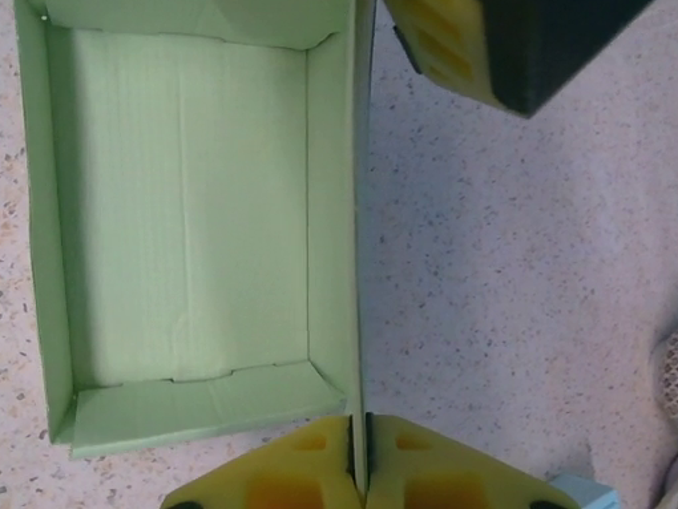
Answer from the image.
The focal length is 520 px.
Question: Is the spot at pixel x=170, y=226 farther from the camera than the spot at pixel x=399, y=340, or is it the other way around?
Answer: the spot at pixel x=399, y=340

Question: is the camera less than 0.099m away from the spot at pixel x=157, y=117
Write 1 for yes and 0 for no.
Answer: 0

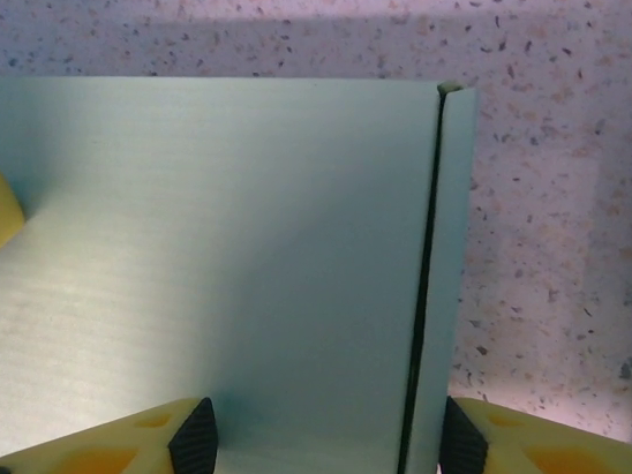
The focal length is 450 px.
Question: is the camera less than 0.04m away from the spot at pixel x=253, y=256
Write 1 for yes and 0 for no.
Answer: 0

